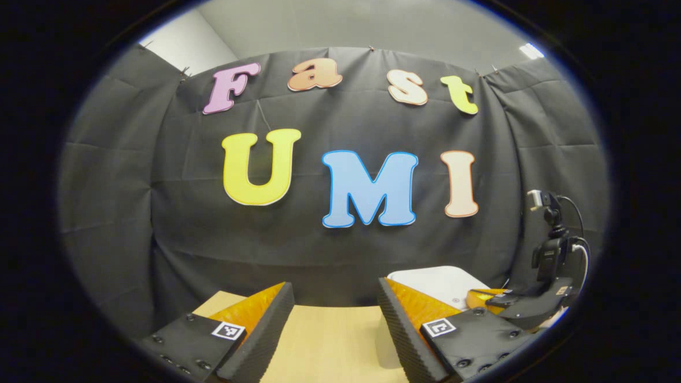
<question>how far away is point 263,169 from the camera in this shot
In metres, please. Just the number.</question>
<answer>0.748</answer>
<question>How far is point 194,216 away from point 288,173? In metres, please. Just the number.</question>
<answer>0.543</answer>
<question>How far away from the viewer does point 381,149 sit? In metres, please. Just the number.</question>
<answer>0.782</answer>
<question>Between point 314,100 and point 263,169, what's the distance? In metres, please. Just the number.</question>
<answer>0.439</answer>
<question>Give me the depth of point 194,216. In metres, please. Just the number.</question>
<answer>0.693</answer>
